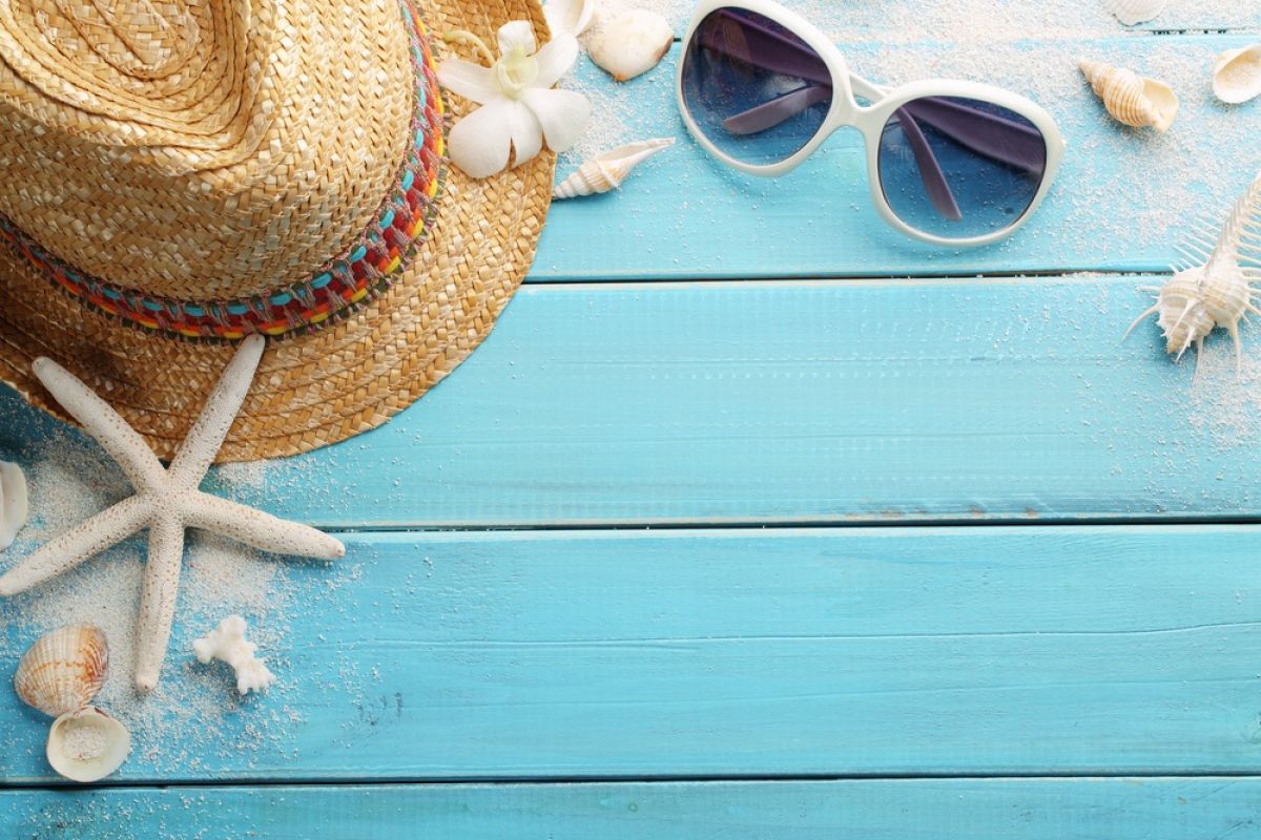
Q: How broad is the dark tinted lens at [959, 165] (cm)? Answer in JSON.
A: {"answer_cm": 6.0}
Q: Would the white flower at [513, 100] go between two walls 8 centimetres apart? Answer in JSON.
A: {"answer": true}
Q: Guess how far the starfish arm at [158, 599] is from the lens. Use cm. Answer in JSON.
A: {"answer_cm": 61.7}
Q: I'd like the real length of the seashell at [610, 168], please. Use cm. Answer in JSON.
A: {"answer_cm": 5.0}
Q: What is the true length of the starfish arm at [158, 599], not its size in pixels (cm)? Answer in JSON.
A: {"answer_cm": 6.4}
